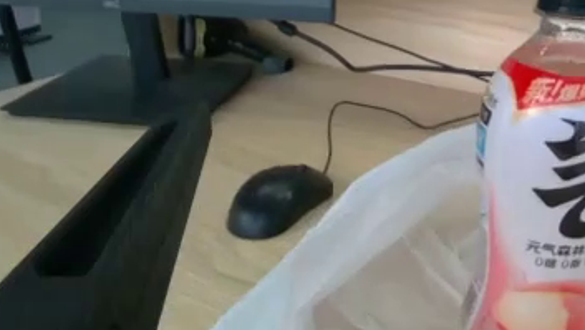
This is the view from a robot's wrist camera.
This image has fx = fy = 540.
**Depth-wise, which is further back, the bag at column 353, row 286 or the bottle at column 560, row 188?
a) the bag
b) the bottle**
a)

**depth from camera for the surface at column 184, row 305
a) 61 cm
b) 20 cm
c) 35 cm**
c)

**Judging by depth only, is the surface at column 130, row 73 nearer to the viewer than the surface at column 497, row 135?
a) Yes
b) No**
b)

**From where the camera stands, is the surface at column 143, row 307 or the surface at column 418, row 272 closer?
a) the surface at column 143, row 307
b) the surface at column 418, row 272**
a)

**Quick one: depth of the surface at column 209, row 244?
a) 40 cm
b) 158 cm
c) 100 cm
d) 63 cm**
a)

